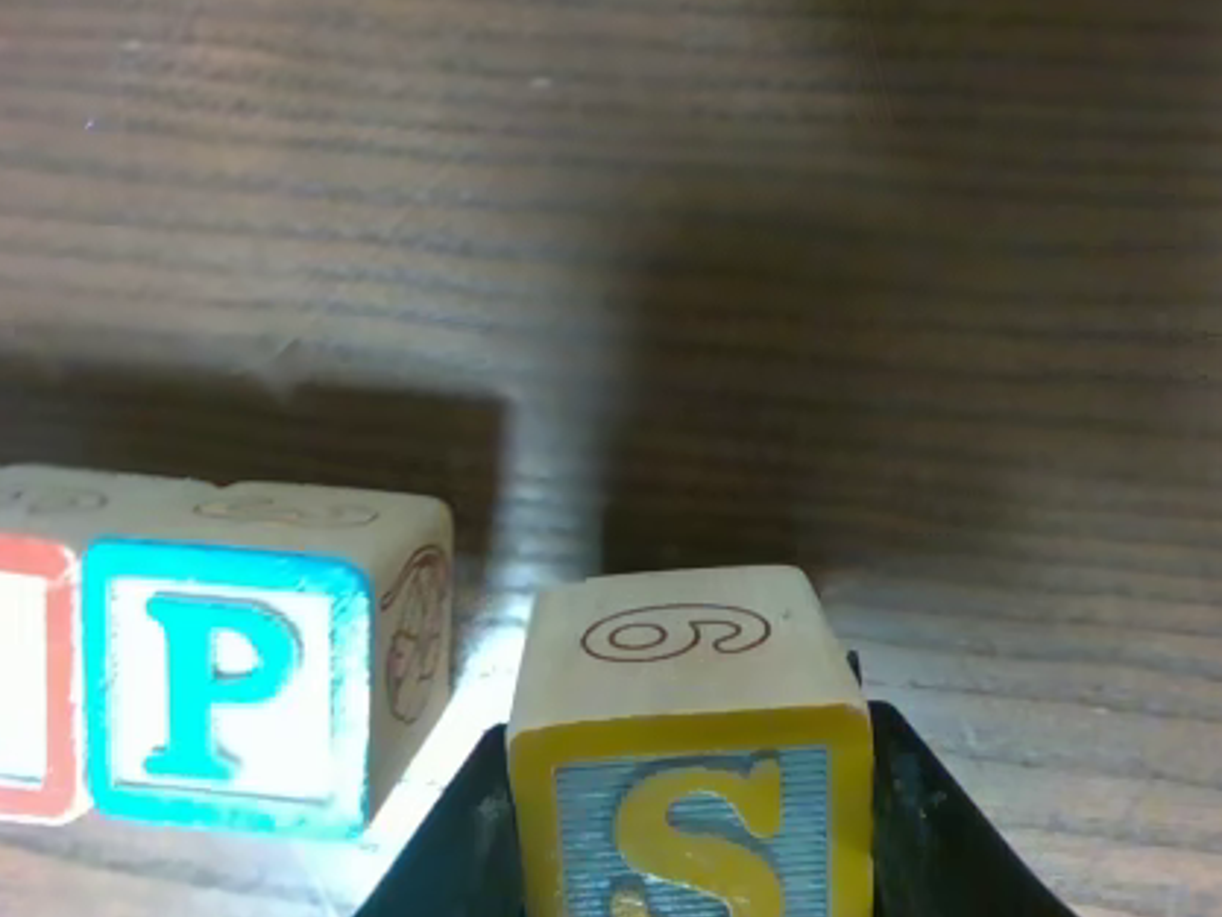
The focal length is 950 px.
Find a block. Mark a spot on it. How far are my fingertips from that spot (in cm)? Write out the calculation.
Where the fingertips would meet: pixel (668, 807), depth ≈ 9.5 cm
Block: pixel (690, 716), depth ≈ 7.4 cm
Forward = object depth − fingertip depth = 7.4 − 9.5 = -2.1 cm
Right of the fingertips ≈ 0.2 cm
Down from the fingertips ≈ -1.5 cm
Total distance = √(forward² + right² + down²) = √((-2.1)² + 0.2² + (-1.5)²) = 2.6 cm
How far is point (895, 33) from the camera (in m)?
0.109
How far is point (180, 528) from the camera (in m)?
0.097
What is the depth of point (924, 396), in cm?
11.5
